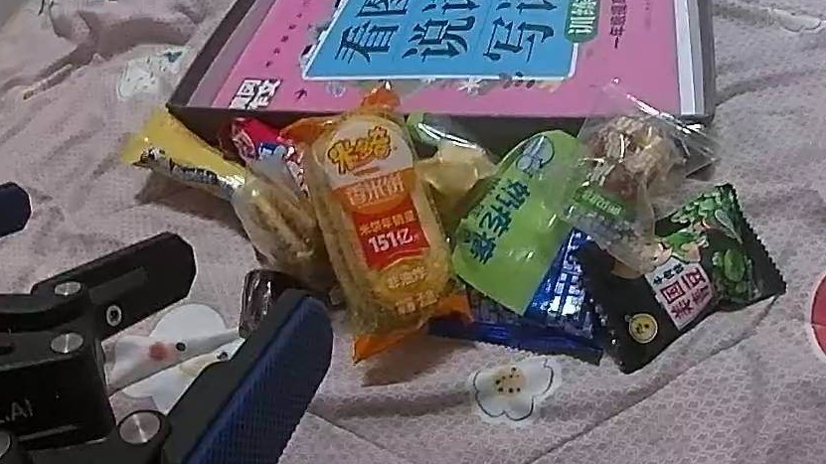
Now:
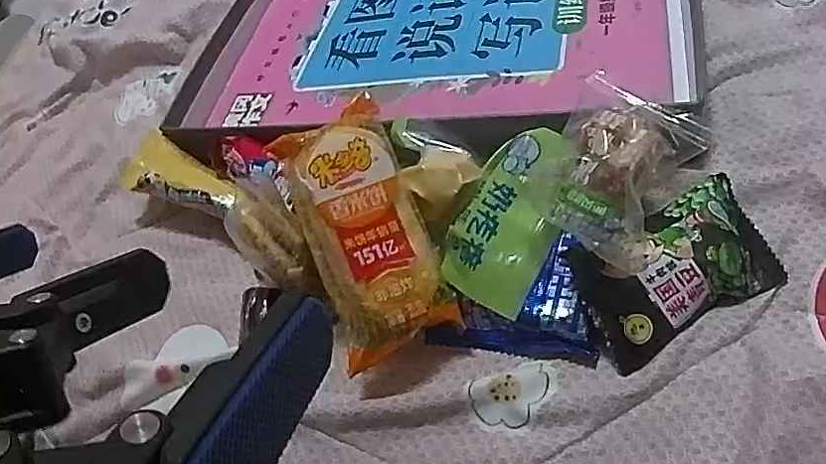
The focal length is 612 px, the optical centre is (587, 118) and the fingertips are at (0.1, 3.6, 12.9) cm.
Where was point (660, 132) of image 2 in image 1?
[673, 141]
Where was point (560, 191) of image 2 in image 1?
[574, 191]
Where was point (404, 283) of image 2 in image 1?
[416, 272]
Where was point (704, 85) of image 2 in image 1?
[711, 100]
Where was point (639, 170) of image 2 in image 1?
[652, 176]
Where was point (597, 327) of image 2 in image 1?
[604, 325]
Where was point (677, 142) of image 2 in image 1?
[688, 152]
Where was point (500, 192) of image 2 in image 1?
[513, 189]
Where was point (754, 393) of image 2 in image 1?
[753, 395]
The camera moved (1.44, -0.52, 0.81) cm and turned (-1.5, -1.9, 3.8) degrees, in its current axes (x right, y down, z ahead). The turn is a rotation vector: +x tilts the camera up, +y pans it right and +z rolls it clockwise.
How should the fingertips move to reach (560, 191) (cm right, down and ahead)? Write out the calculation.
In image 1: (574, 191)
Lens distortion: small
With the camera's turn undone = (574, 191) rotated by (1.5, 1.9, -3.8) degrees = (599, 175)
Shift in x = 599 - 560 = 39 px
Pixels from centre = 599 - 587 = 12 px
Depth = (focal length * move right - pixels from centre * move ahead) / shift = (612 * 1.44 - 12 * 0.81) / 39 = (881.28 - 9.72) / 39 = 871.56 / 39 = 22.3 cm
Right of the camera = (x - centre x) * depth / focal length = (560 - 587) * 22.3 / 612 = -1.0 cm
Down from the camera = (y - centre y) * depth / focal length = (191 - 118) * 22.3 / 612 = 2.7 cm
From the fingertips = (right, down, depth) - fingertips = (-1.0, 2.7, 22.3) - (0.1, 3.6, 12.9) = (-1.1, -0.9, 9.4) cm
Would closing now pinch that exact spot? no
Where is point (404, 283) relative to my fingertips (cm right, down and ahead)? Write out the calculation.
In image 1: (416, 272)
Lens distortion: small
With the camera's turn undone = (416, 272) rotated by (1.5, 1.9, -3.8) degrees = (449, 264)
Shift in x = 449 - 404 = 45 px
Pixels from centre = 449 - 587 = -138 px
Depth = (focal length * move right - pixels from centre * move ahead) / shift = (612 * 1.44 - (-138) * 0.81) / 45 = (881.28 - (-111.78)) / 45 = 993.06 / 45 = 22.1 cm
Right of the camera ≈ -7.0 cm
Down from the camera ≈ 6.3 cm
From the fingertips = (right, down, depth) - fingertips = (-7.0, 6.3, 22.1) - (0.1, 3.6, 12.9) = (-7.1, 2.7, 9.2) cm
Would closing now pinch that exact spot? no
